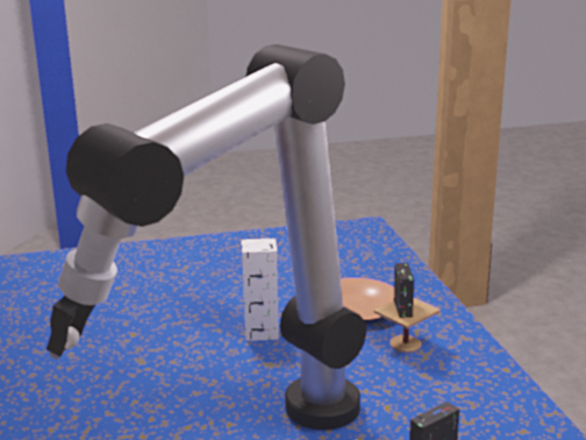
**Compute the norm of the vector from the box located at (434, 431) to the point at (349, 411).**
About 0.5 ft.

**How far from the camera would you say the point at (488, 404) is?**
About 5.1 ft.

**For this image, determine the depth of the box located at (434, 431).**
About 4.6 ft.

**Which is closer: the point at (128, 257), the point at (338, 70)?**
The point at (338, 70).

